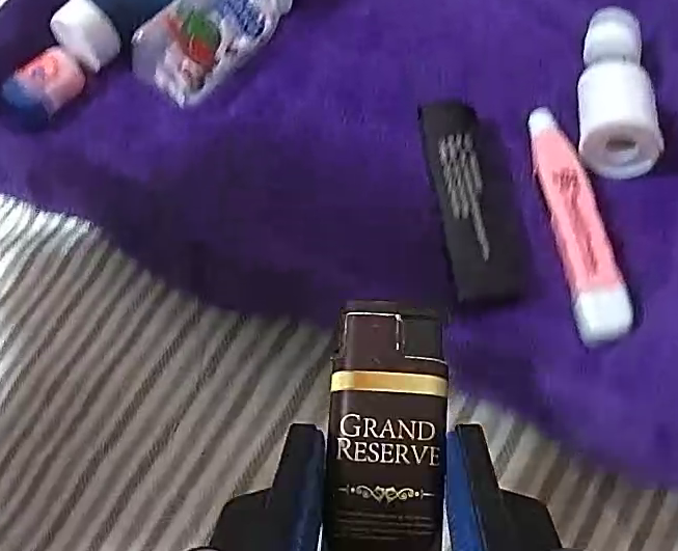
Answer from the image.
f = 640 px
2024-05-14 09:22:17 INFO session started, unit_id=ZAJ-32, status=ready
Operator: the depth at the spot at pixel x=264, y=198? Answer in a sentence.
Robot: The camera sees the spot at pixel x=264, y=198 at a depth of 9.0 inches.
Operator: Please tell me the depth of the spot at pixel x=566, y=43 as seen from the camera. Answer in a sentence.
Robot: From the lens, the spot at pixel x=566, y=43 is about 9.7 inches away.
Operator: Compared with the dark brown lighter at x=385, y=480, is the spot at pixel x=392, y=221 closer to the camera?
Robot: No.
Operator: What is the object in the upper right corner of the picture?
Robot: It's a small white plastic bottle or container with a narrower top.
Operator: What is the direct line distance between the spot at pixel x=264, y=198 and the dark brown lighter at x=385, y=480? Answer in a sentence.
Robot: Measured in 3D, the distance from the spot at pixel x=264, y=198 to the dark brown lighter at x=385, y=480 is 5.4 inches.
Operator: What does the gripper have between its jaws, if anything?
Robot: A dark brown lighter
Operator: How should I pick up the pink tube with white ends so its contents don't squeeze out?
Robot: Grip it gently, without squeezing
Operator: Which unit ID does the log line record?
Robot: The log line records the unit ID ZAJ-32.
